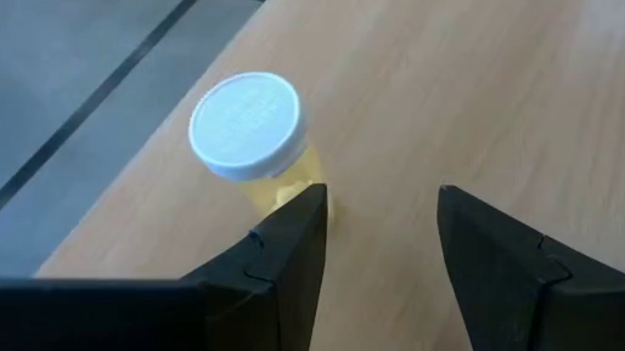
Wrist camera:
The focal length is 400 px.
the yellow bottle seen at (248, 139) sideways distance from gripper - 0.033 m left
